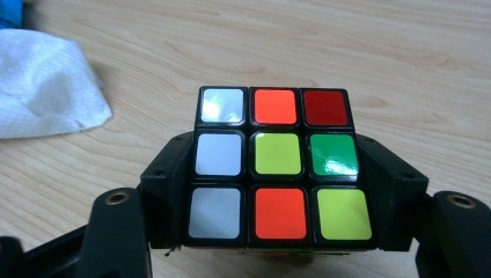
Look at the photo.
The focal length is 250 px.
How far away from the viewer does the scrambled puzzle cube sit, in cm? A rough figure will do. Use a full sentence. The camera sees the scrambled puzzle cube at a depth of 9 centimeters.
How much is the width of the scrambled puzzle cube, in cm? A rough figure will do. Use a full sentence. For the scrambled puzzle cube, the width is 6 centimeters.
